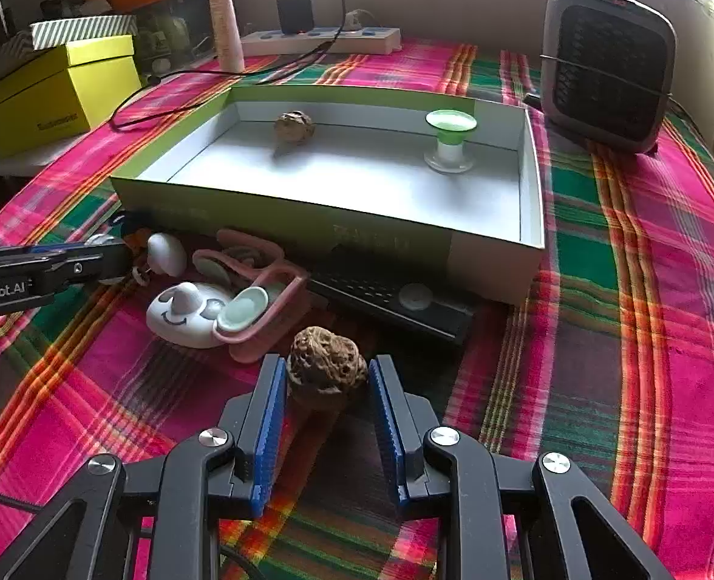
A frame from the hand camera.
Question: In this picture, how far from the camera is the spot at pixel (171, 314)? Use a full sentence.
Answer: The depth of the spot at pixel (171, 314) is 139 millimeters.

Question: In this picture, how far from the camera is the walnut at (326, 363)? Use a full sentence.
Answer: The depth of the walnut at (326, 363) is 120 millimeters.

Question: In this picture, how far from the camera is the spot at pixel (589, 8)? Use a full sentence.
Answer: The depth of the spot at pixel (589, 8) is 181 millimeters.

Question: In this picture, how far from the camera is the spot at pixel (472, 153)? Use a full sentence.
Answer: The depth of the spot at pixel (472, 153) is 238 millimeters.

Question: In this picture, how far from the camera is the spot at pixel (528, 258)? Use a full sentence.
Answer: The depth of the spot at pixel (528, 258) is 135 millimeters.

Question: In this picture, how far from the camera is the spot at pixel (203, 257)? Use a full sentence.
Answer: The depth of the spot at pixel (203, 257) is 170 millimeters.

